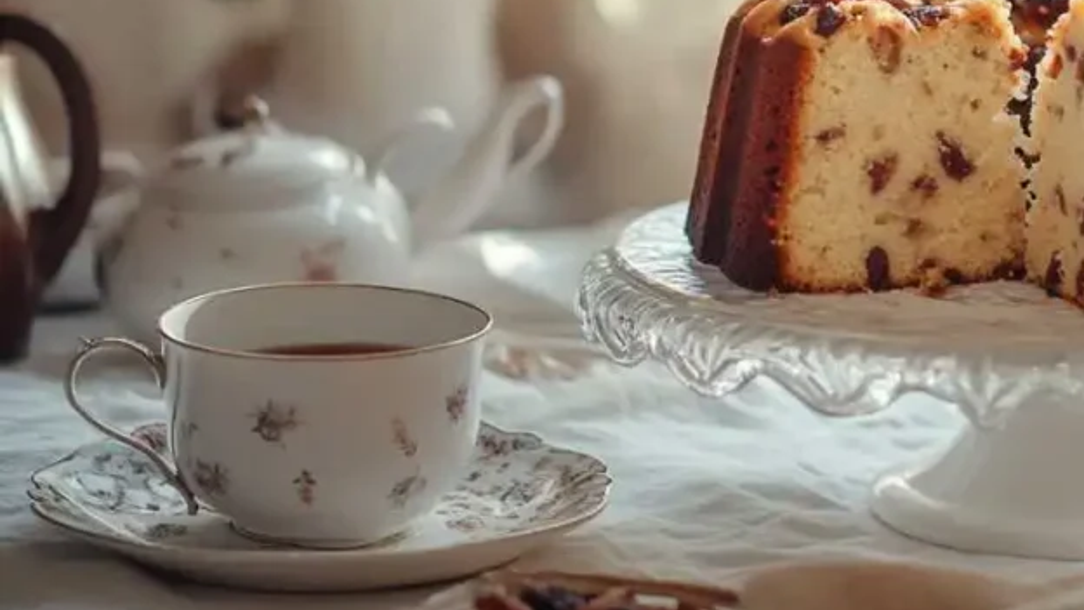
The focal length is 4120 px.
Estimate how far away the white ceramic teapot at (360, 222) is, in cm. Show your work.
Edges: (108, 240), (553, 146)
Actual size ≈ 15.3 cm
Apparent size = sqrt((553 - 108)^2 + (240 - 146)^2) = 455 px
Distance from the camera = focal length * actual size / apparent size = 4120 * 15.3 / 455 = 138.5 cm
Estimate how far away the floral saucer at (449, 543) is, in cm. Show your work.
Edges: (32, 510), (610, 488)
Actual size ≈ 16.8 cm
Apparent size = sqrt((610 - 32)^2 + (510 - 488)^2) = 578 px
Distance from the camera = focal length * actual size / apparent size = 4120 * 16.8 / 578 = 119.8 cm
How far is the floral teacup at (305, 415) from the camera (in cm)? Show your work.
Edges: (64, 394), (479, 394)
Actual size ≈ 11.7 cm
Apparent size = 479 - 64 = 415 px
Distance from the camera = focal length * actual size / apparent size = 4120 * 11.7 / 415 = 116.2 cm
